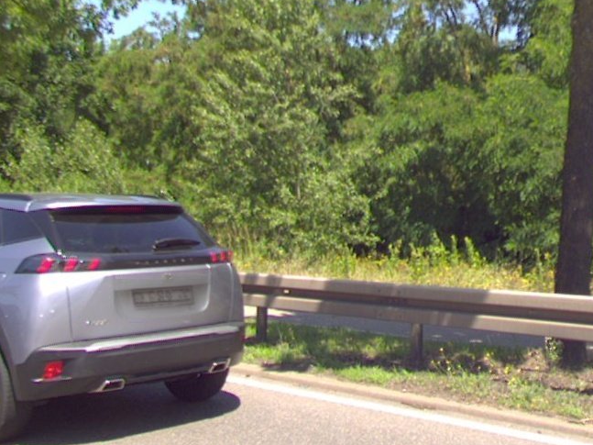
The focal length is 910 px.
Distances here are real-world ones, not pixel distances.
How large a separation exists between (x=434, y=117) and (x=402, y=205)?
5511 mm

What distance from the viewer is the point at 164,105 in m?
30.5

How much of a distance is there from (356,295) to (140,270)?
1.44 meters

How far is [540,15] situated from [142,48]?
15.7m

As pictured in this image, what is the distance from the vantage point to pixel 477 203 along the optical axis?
26.5 meters

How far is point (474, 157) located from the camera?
69.0 feet

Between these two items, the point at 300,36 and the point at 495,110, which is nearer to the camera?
the point at 495,110

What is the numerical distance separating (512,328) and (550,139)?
34.5 ft

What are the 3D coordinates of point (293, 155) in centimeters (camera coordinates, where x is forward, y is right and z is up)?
(2199, -2, 156)

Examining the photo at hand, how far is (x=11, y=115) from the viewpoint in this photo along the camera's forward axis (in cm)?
4112

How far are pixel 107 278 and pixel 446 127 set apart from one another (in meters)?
17.5

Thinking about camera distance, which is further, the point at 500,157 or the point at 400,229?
the point at 400,229

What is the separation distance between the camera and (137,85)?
1328 inches

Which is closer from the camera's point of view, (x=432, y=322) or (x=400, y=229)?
(x=432, y=322)

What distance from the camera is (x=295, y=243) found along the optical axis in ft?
17.5

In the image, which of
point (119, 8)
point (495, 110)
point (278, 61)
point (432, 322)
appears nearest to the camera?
point (432, 322)

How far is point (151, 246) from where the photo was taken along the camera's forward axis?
491 centimetres

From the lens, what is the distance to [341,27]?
25.7m

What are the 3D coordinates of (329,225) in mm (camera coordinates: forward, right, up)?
(20783, 796, -59)

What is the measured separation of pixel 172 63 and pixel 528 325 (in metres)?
29.6

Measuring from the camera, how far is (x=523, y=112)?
17.6 m

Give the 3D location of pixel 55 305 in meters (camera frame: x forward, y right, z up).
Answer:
(5.15, -1.29, -0.43)

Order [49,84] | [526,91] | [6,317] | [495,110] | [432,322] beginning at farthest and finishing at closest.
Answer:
[49,84] → [495,110] → [526,91] → [432,322] → [6,317]
